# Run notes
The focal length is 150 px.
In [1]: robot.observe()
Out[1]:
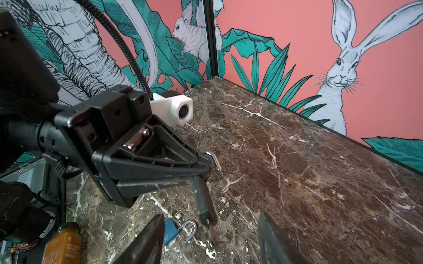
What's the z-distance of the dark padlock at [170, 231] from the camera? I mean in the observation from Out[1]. 30.9 cm.
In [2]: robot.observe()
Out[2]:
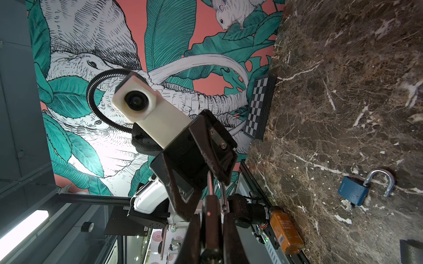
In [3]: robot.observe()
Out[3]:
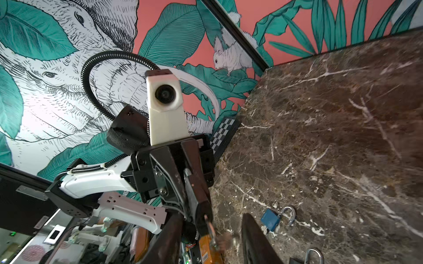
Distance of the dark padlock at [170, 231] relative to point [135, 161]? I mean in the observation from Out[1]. 25.7 cm.
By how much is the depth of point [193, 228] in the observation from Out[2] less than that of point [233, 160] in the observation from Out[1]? 34.3 cm.
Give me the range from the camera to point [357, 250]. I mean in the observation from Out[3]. 23.2 cm.
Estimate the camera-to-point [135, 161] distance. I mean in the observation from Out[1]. 11.5 cm.
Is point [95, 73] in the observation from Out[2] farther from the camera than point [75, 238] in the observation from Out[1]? Yes.
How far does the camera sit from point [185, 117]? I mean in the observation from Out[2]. 18.3 cm.
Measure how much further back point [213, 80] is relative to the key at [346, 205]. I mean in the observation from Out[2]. 39.8 cm.
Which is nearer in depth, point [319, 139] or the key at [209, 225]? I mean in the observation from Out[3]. The key at [209, 225].
